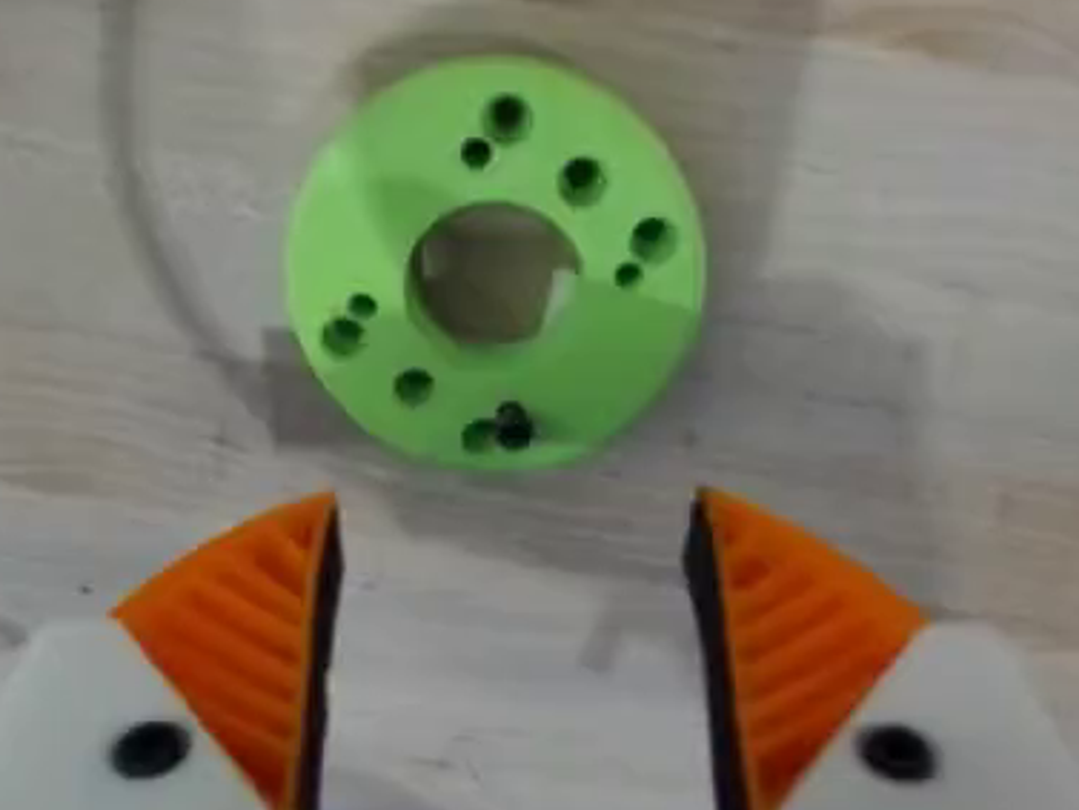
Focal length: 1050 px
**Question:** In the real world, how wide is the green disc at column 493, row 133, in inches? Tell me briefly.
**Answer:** The breadth of the green disc at column 493, row 133 is about 3.4 inches.

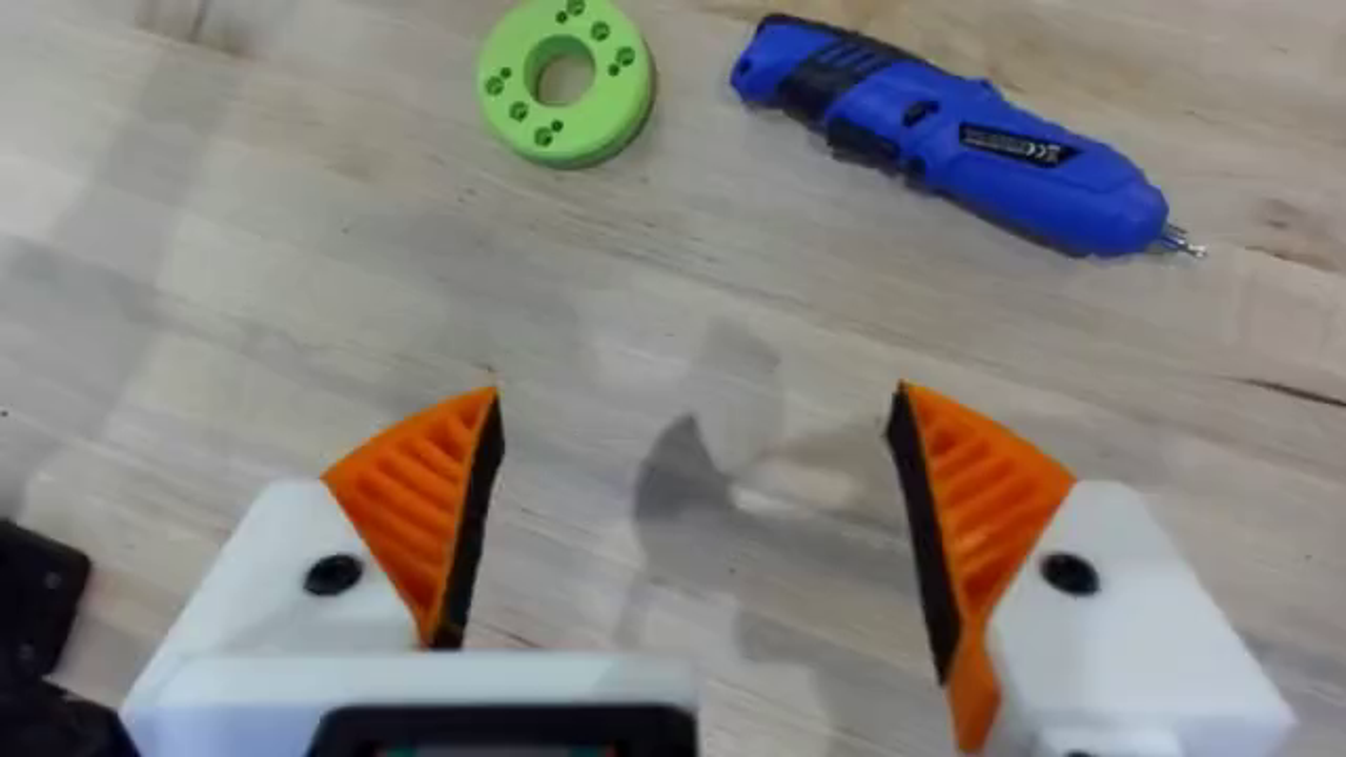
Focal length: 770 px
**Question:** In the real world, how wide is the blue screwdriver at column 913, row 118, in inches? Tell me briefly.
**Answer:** The breadth of the blue screwdriver at column 913, row 118 is about 2.0 inches.

